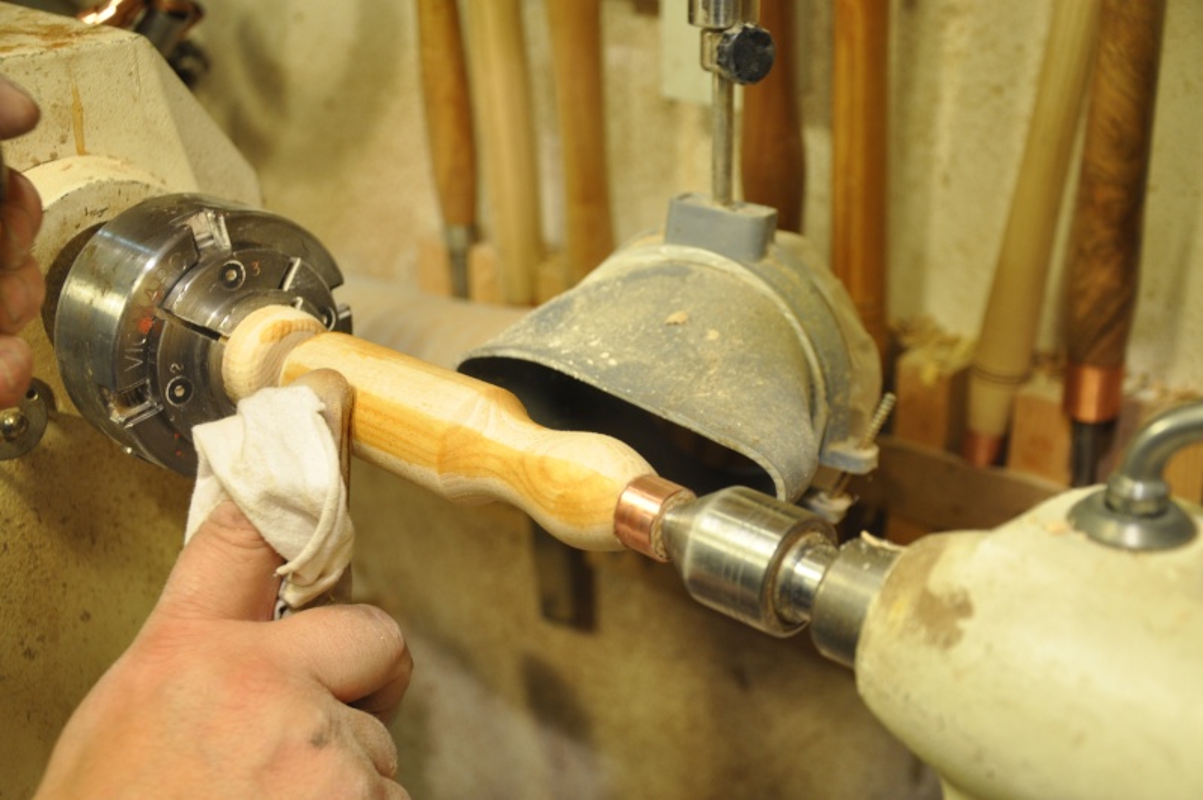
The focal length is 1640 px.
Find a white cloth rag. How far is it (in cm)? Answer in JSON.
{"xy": [279, 485], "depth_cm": 48.8}
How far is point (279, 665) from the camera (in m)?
0.481
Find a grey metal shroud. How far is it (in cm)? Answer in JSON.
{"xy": [703, 354], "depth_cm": 53.3}
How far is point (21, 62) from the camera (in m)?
0.556
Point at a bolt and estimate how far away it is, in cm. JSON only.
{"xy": [867, 437], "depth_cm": 57.9}
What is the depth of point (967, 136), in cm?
68.6
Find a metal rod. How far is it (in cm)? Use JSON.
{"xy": [723, 139], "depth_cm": 56.5}
